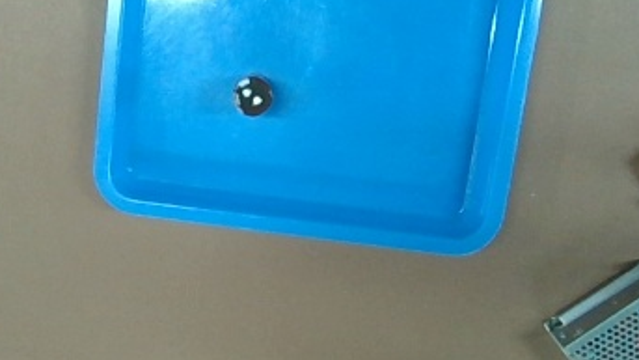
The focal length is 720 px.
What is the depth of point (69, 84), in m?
0.615
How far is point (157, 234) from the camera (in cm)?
63.1
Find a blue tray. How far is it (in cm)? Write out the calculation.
Pixel: (388, 21)
Edge pixels: (104, 44), (525, 92)
Apparent span = √((525 - 104)² + (92 - 44)²) = 424 px
Physical span ≈ 33.3 cm
Distance = focal length × physical span / apparent span = 720 × 33.3 / 424 = 56.5 cm
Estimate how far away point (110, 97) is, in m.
0.585
